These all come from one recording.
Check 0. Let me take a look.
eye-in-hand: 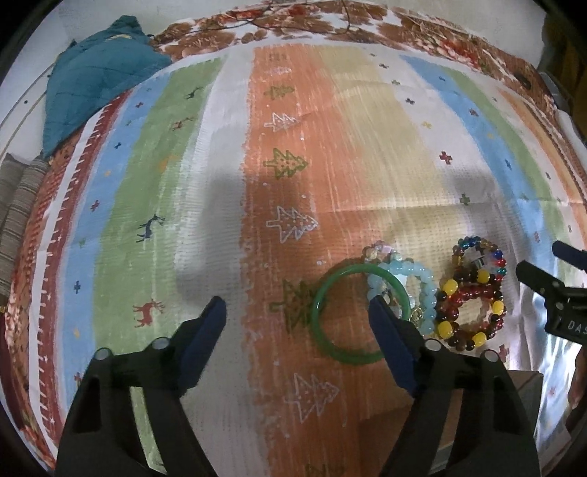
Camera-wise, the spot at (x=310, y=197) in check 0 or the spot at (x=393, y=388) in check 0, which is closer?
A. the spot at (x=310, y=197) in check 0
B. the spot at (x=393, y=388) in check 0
B
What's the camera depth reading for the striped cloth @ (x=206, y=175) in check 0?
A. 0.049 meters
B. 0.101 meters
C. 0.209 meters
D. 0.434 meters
C
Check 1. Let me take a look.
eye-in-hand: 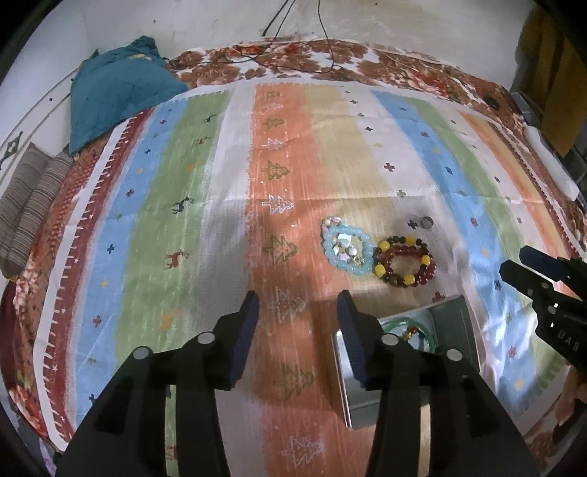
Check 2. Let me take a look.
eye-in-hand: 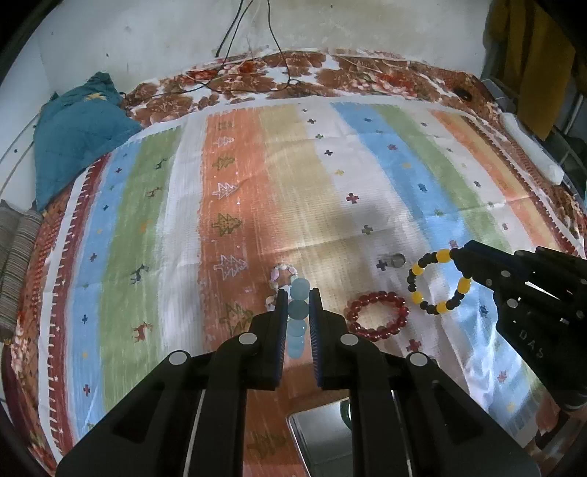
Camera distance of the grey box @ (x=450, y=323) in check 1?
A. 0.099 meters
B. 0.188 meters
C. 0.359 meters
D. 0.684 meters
B
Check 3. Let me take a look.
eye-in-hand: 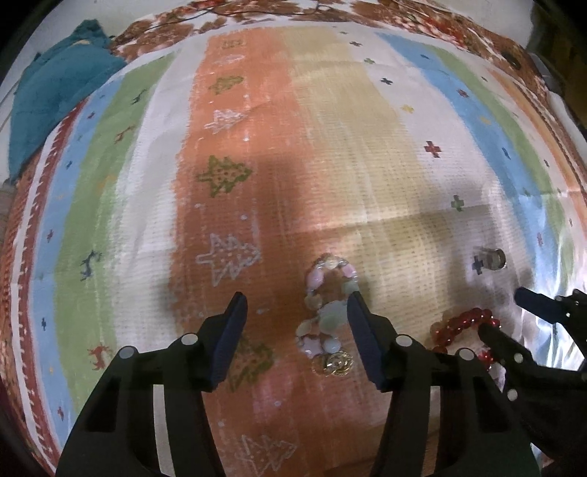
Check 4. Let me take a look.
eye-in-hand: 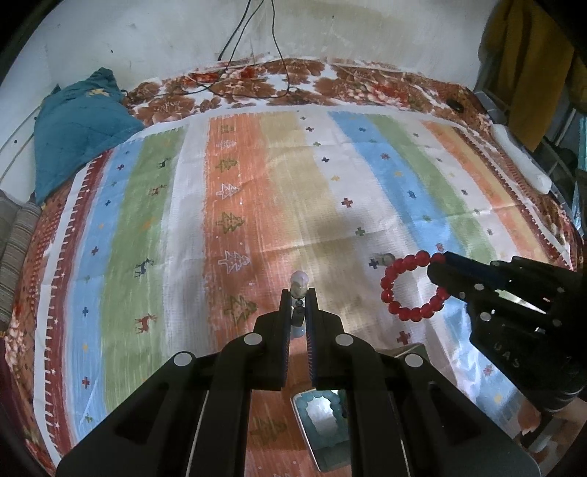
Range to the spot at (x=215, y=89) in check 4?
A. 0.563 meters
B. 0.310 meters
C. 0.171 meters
A
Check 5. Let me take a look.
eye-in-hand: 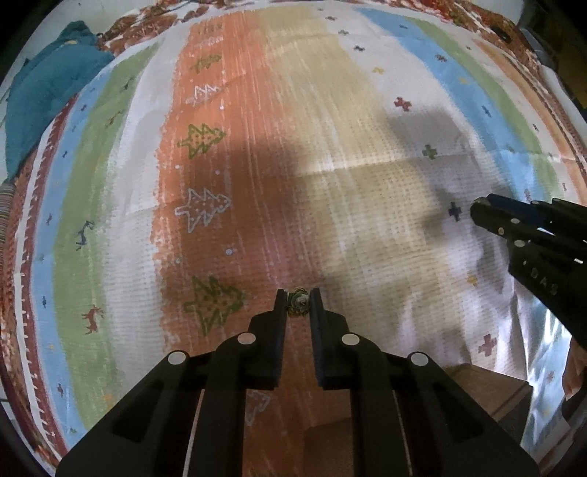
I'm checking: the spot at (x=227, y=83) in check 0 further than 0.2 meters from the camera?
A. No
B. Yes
B
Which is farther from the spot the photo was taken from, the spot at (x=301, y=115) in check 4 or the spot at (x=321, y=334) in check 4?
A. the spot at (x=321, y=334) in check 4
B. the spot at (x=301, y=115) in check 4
B
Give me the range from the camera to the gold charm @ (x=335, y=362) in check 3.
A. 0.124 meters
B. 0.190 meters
A
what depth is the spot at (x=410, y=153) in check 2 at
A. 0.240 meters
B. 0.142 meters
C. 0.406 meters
C
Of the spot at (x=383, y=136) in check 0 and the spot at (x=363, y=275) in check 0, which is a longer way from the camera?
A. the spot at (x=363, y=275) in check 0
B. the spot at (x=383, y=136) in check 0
B
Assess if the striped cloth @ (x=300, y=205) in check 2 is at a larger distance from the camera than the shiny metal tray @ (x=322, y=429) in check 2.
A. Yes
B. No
A
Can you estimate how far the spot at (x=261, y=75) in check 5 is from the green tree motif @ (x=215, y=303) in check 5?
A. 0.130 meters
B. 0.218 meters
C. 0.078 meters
B
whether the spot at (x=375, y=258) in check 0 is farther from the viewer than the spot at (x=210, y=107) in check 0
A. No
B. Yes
A
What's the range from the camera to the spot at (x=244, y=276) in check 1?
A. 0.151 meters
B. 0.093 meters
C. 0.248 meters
C
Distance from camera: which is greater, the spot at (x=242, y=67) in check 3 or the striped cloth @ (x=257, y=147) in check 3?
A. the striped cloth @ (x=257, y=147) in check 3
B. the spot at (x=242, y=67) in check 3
B
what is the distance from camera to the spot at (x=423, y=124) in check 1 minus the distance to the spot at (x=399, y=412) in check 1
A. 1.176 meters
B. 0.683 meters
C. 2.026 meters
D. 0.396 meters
D
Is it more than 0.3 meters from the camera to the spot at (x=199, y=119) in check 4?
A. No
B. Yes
B
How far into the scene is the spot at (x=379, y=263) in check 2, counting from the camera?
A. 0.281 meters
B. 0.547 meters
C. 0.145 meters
A
